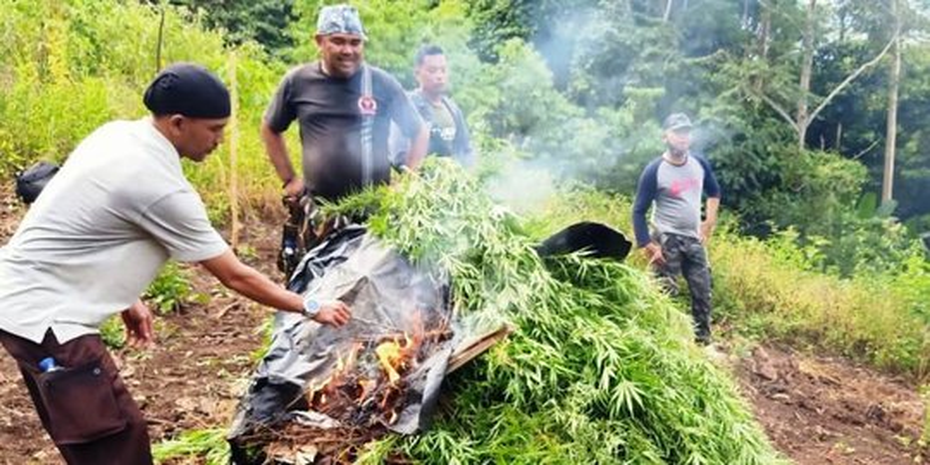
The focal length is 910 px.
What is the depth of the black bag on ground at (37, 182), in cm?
313.5
